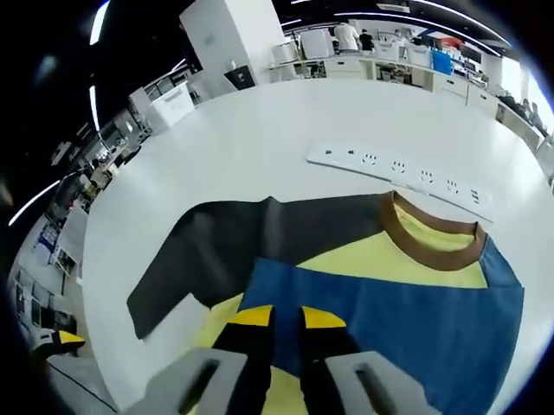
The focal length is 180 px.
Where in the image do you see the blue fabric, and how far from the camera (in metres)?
(408, 320), 0.105 metres

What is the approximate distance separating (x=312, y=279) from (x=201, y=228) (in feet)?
0.503

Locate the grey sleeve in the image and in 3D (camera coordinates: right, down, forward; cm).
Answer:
(215,251), at (-7.8, 3.2, 19.4)

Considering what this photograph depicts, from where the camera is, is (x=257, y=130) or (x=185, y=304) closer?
(x=185, y=304)

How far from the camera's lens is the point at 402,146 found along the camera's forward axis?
0.747 ft

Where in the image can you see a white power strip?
(398,168)

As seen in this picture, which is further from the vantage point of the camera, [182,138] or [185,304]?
[182,138]

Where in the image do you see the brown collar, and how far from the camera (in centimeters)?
[428, 238], 13.7 centimeters

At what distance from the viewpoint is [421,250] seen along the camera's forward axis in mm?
134

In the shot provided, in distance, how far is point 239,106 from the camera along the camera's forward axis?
1.851ft

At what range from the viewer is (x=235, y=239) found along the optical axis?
0.651 ft

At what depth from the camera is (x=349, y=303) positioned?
13.0 cm

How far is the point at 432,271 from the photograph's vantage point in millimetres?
121

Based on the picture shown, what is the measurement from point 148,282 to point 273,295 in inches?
7.70

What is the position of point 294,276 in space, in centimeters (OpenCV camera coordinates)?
(0.9, 4.8, 15.7)

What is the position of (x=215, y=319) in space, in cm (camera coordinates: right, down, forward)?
(-6.6, 9.3, 14.9)

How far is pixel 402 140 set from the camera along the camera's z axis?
23.6 cm

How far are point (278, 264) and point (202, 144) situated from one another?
16.47 inches

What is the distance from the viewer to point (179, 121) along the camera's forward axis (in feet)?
2.775

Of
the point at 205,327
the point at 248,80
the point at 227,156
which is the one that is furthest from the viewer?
the point at 248,80

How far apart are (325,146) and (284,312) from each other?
0.243m
